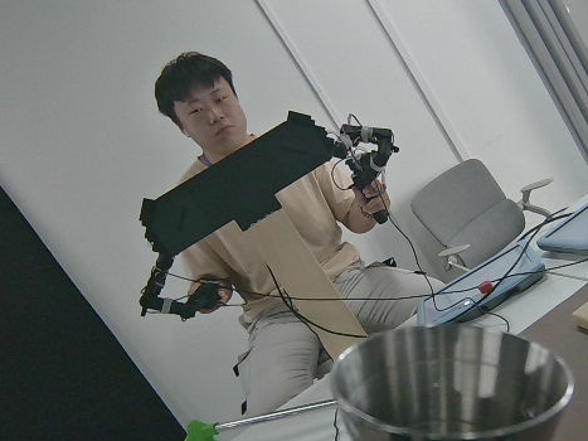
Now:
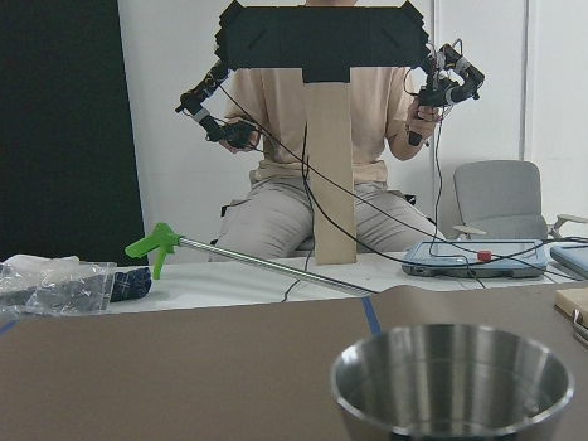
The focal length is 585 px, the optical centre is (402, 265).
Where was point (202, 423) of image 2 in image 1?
out of view
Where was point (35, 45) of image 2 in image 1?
out of view
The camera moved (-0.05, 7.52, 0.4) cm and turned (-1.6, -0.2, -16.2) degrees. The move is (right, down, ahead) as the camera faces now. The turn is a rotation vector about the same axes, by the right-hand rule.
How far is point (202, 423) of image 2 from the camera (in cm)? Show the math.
In image 1: out of view, so can't triangulate
Depth by eye ≈ 43.3 cm
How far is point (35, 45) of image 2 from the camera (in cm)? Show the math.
In image 1: out of view, so can't triangulate
Depth by eye ≈ 214.0 cm
